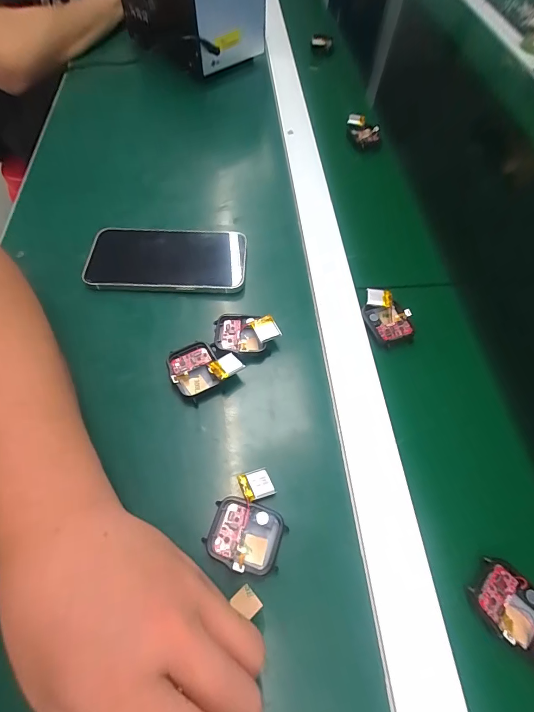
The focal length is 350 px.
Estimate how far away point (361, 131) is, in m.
0.433
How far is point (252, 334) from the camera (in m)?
0.279
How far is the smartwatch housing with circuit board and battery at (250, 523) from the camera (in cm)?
22.4
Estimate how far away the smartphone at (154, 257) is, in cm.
32.7
